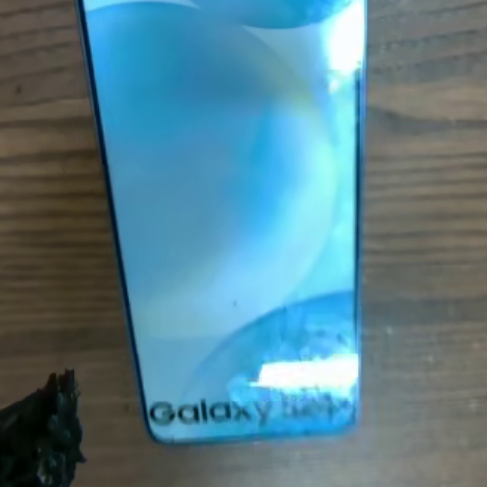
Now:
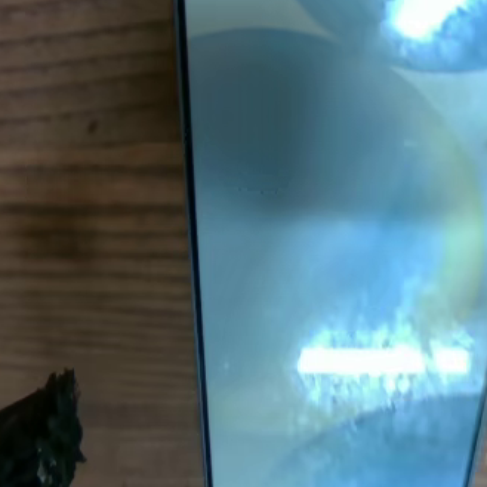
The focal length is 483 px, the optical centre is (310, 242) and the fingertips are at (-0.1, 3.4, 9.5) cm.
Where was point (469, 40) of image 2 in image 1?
[297, 3]
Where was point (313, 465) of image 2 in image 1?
[227, 365]
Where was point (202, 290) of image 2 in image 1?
[117, 218]
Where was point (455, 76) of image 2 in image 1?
[292, 31]
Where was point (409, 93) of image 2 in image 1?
[261, 47]
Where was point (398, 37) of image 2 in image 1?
[246, 4]
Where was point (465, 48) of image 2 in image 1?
[295, 9]
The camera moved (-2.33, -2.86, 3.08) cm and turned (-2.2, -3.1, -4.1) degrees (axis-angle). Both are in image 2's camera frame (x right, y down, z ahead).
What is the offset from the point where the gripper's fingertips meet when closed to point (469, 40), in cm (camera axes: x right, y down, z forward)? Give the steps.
In image 1: (297, 3)
Lens distortion: small
Without the rotation = (297, 3) rotated by (2.2, 3.1, 4.1) degrees = (341, -20)
Shift in x = 341 - 469 = -128 px
Pixels from centre = 341 - 310 = 31 px
Depth = (focal length × move right - pixels from centre × move ahead) / shift = (483 × (-2.33) - 31 × 3.08) / (-128) = (-1125.39 - 95.48) / (-128) = -1220.87 / (-128) = 9.5 cm
Right of the camera = (x - centre x) × depth / focal length = (469 - 310) × 9.5 / 483 = 3.1 cm
Down from the camera = (y - centre y) × depth / focal length = (40 - 242) × 9.5 / 483 = -4.0 cm
From the fingertips = (right, down, depth) - fingertips = (3.1, -4.0, 9.5) - (-0.1, 3.4, 9.5) = (3.2, -7.4, 0.0) cm
Between the fingers? no
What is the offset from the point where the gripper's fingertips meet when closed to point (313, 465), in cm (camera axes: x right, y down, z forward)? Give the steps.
In image 1: (227, 365)
Lens distortion: small
Without the rotation = (227, 365) rotated by (2.2, 3.1, 4.1) degrees = (247, 339)
Shift in y = 339 - 465 = -126 px
Pixels from centre = 339 - 242 = 97 px
Depth = (focal length × move down - pixels from centre × move ahead) / shift = (483 × (-2.86) - 97 × 3.08) / (-126) = (-1381.38 - 298.76) / (-126) = -1680.14 / (-126) = 13.3 cm
Right of the camera = (x - centre x) × depth / focal length = (313 - 310) × 13.3 / 483 = 0.1 cm
Down from the camera = (y - centre y) × depth / focal length = (465 - 242) × 13.3 / 483 = 6.1 cm
From the fingertips = (right, down, depth) - fingertips = (0.1, 6.1, 13.3) - (-0.1, 3.4, 9.5) = (0.2, 2.7, 3.8) cm
Between the fingers? no
